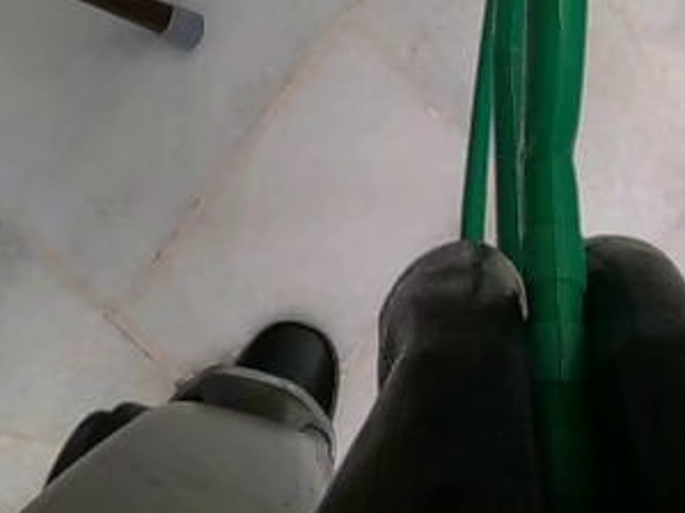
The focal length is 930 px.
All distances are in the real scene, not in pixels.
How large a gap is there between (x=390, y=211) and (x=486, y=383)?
0.575 meters

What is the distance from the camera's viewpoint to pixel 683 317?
73 millimetres

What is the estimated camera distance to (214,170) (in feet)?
2.115

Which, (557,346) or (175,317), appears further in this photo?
(175,317)

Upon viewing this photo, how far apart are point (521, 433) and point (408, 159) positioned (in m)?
0.584

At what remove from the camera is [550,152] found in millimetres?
84

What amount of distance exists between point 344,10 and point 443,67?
7.9 cm

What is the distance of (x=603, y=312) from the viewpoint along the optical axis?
0.248 feet

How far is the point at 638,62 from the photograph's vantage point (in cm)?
64.3

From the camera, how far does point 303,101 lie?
0.644 metres

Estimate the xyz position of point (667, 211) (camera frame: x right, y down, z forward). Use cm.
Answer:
(23.2, -3.1, 64.0)

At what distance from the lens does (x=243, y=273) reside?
25.29 inches

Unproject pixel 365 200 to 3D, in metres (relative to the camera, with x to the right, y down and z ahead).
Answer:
(0.017, -0.038, 0.641)

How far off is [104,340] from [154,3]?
0.745 feet

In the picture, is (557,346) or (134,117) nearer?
(557,346)

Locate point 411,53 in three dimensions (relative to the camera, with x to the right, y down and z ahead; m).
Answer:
(0.049, -0.142, 0.644)

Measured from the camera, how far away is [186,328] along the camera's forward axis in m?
0.643

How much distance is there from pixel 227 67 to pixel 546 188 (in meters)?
0.584

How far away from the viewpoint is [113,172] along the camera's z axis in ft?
2.123
